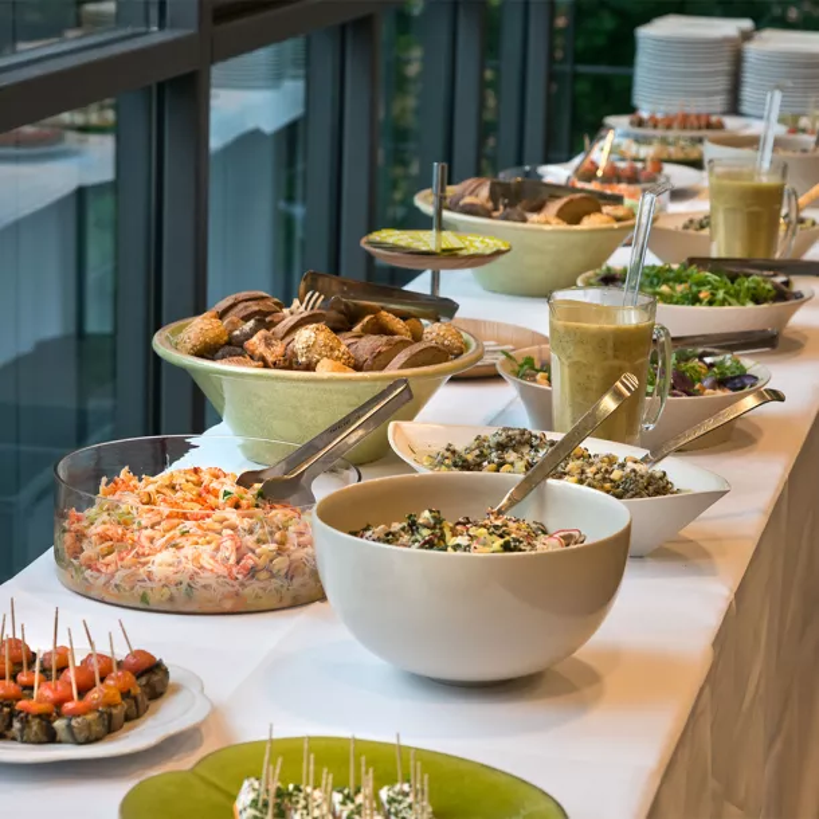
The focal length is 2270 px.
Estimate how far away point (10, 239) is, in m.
3.088
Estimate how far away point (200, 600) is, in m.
2.044
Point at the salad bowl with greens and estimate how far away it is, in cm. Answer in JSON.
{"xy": [684, 402], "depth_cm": 252.6}
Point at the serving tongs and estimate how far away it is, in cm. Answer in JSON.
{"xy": [326, 449], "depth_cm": 219.1}
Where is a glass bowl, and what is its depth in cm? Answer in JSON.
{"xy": [185, 526], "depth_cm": 202.6}
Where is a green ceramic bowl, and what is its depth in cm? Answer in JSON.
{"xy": [304, 394], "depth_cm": 237.5}
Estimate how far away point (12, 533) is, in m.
3.272
